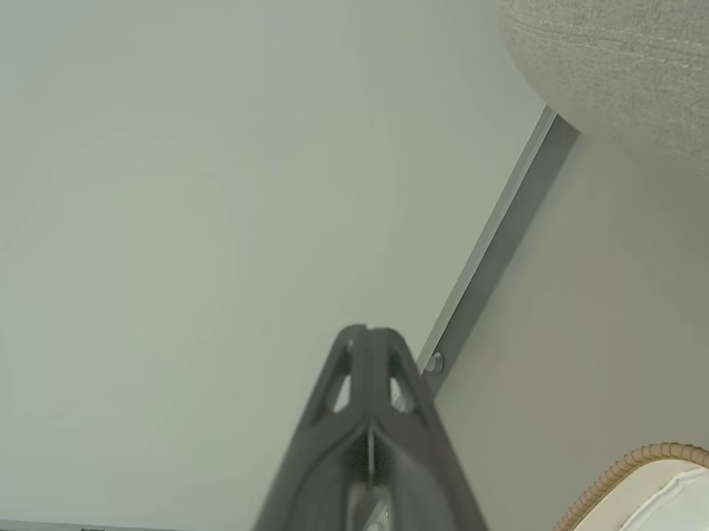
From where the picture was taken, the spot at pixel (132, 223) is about 0.645 meters away.
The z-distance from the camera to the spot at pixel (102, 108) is 0.582 meters.
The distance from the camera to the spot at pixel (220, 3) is 0.562 meters.
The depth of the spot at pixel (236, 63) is 0.590 meters.
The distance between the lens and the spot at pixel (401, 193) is 0.696 meters.
